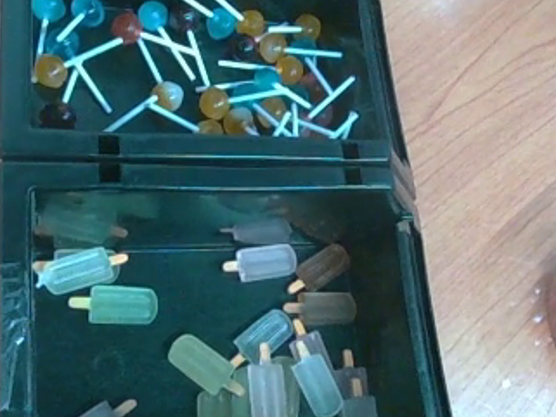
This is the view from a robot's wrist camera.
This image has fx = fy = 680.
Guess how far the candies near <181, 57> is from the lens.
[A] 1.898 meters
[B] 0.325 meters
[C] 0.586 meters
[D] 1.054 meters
[B] 0.325 meters
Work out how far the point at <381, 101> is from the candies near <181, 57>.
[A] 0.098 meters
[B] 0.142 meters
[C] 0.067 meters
[A] 0.098 meters
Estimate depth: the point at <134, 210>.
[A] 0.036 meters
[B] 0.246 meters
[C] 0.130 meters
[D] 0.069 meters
[B] 0.246 meters
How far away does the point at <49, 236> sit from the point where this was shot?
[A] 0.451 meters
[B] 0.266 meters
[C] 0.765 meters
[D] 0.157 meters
[B] 0.266 meters
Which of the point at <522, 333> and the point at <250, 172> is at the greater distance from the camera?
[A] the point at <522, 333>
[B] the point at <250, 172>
[A] the point at <522, 333>
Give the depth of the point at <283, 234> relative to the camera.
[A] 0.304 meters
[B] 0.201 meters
[A] 0.304 meters
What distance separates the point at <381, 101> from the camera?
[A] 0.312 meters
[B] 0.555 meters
[A] 0.312 meters
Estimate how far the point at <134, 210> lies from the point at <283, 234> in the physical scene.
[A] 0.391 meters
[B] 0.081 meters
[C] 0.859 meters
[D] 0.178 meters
[B] 0.081 meters
